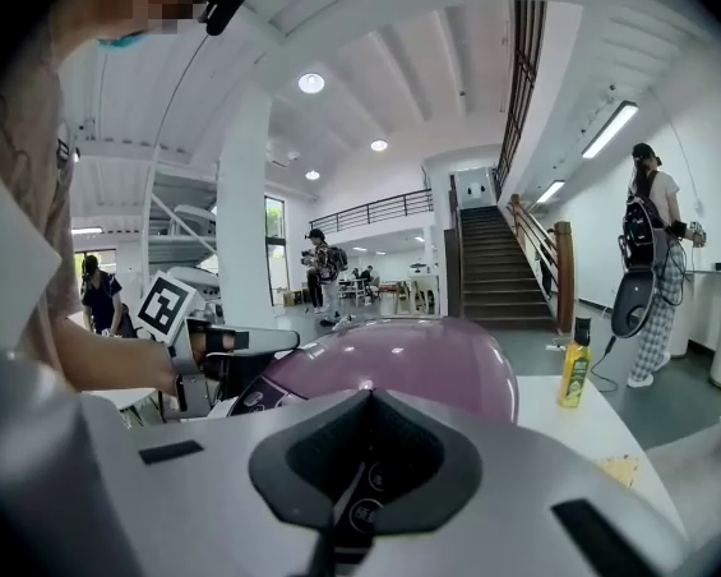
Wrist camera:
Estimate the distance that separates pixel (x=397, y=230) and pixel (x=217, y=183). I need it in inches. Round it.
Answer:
approximately 236 in
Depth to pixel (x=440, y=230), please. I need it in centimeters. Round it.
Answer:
approximately 221 cm
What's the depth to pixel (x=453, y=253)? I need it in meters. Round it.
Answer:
approximately 2.17 m
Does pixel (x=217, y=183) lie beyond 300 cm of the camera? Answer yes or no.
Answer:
no
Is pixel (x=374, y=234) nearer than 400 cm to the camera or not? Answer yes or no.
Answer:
no
